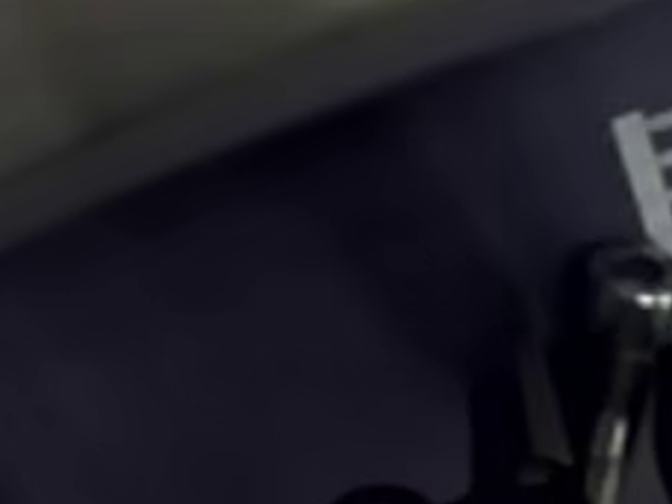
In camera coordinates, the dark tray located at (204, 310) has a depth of 7.1 in.
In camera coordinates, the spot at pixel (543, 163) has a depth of 6.5 in.
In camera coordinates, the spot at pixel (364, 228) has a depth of 6.8 in.
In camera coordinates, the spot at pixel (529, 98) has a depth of 6.4 in.
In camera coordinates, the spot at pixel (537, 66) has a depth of 6.3 in.
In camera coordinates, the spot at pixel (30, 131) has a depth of 6.8 in.
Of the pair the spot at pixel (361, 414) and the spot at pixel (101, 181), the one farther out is the spot at pixel (361, 414).
